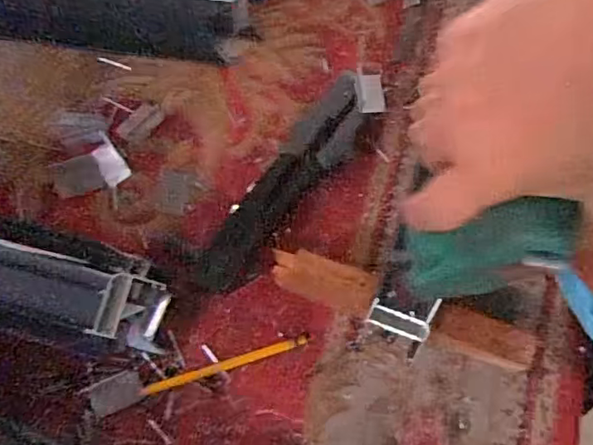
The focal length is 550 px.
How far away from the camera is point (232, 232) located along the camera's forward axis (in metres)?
0.49

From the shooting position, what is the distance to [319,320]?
1.587ft

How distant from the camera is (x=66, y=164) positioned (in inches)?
20.17

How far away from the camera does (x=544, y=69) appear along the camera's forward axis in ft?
0.69

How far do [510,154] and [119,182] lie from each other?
39.2 cm

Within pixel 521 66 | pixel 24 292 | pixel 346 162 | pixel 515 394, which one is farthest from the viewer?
pixel 346 162

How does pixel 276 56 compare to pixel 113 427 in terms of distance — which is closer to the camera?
pixel 113 427

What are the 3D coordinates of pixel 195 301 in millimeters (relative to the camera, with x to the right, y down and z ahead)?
(-90, 70, 483)

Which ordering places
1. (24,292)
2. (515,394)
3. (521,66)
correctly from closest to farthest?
(521,66) → (24,292) → (515,394)

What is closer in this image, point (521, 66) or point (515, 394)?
point (521, 66)

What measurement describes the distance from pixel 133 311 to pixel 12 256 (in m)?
0.10

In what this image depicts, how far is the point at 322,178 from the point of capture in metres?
0.52

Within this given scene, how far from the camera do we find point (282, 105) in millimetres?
545

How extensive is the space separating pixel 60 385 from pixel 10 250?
0.387 feet

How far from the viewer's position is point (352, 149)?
20.80 inches

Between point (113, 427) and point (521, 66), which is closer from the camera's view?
point (521, 66)

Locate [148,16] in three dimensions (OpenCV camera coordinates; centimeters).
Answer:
(-14.8, -20.6, 54.7)

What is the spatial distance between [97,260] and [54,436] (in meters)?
0.14

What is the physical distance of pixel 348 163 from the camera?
0.53 meters

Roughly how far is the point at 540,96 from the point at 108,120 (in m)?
0.43

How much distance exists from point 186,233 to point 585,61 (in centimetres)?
37.2

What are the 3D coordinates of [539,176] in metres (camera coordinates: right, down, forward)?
(0.097, -0.018, 0.218)

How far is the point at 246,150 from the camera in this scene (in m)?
0.53
